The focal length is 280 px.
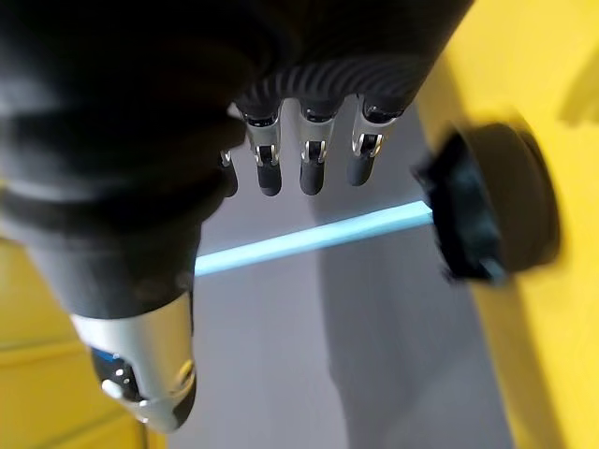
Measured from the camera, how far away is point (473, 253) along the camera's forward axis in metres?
0.346

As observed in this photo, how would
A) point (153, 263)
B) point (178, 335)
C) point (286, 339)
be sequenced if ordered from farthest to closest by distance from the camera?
point (286, 339)
point (178, 335)
point (153, 263)

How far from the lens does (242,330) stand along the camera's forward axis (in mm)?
873

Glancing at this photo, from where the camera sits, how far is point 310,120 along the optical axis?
14.5cm

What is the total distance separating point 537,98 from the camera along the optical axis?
9.45 inches

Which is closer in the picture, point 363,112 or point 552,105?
point 363,112

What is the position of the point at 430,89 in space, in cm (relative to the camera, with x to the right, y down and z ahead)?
(23.6, -24.9, 48.8)

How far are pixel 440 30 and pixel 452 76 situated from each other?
416mm

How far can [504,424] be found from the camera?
631 mm

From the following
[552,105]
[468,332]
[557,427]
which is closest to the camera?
[552,105]

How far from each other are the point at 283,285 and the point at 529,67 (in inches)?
28.52

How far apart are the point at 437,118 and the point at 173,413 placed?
0.544 m

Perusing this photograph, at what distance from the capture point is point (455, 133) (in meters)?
0.302

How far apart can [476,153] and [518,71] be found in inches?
3.24

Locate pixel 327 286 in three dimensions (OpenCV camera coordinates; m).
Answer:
(0.100, 0.151, 0.816)

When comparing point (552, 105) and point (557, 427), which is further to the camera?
point (557, 427)

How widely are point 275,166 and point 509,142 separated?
22.8 cm

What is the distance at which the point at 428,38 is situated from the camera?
0.067 metres

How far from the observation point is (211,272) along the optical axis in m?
0.948

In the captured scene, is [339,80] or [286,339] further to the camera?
[286,339]

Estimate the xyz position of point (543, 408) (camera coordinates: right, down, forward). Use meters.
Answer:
(0.295, 0.205, 0.327)

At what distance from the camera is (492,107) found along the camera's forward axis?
12.25 inches
